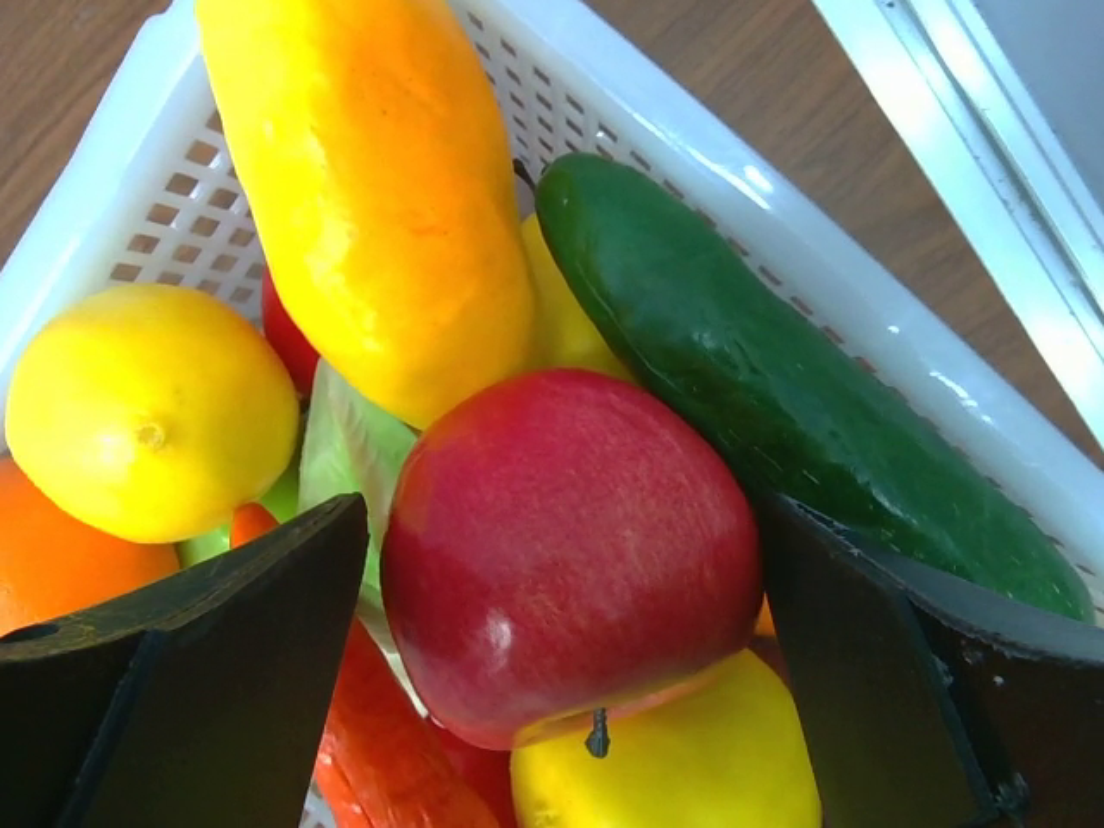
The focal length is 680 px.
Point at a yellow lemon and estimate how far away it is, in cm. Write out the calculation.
Location: (150, 418)
Edge pixels: (56, 318), (242, 503)
Size in the image = sqrt((242 - 56)**2 + (503 - 318)**2) = 262 px
Real size ~ 5.9 cm
Depth = focal length * real size / size in the image = 680 * 5.9 / 262 = 15.3 cm
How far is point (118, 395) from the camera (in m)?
0.143
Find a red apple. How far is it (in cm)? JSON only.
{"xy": [570, 564], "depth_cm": 10.6}
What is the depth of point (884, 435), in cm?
13.7
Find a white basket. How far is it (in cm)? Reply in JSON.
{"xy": [147, 206], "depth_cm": 17.8}
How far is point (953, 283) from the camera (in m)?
0.233
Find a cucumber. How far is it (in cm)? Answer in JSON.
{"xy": [802, 423], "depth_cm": 13.8}
